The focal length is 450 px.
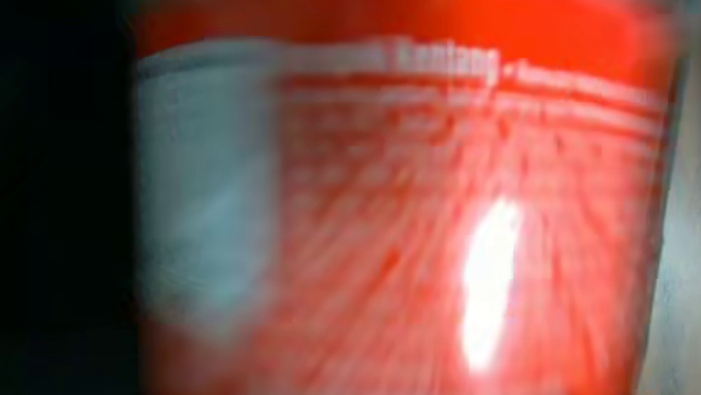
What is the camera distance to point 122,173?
5.33 inches

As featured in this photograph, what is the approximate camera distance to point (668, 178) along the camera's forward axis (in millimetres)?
158

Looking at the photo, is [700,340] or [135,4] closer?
[135,4]

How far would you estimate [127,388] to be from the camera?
0.144 m

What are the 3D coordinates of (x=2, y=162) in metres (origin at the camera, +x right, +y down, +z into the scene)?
(-0.097, -0.010, 0.133)

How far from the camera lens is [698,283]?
0.540ft

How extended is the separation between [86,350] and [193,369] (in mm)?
74

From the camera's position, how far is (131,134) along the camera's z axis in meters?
0.134

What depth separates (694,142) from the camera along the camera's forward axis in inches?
6.18

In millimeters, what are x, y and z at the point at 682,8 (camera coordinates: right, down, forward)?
(116, -66, 150)

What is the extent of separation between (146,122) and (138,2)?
32 millimetres

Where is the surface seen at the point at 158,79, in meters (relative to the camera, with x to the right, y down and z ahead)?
(-0.053, -0.033, 0.130)

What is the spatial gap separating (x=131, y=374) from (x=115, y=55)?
96 mm

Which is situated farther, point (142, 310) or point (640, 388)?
point (640, 388)

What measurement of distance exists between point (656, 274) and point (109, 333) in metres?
0.194

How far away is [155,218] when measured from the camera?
0.442 ft

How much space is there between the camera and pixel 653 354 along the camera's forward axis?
16.7 cm

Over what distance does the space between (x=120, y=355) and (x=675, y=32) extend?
0.705 feet

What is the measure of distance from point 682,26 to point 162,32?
17.1 cm

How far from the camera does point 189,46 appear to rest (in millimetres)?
130
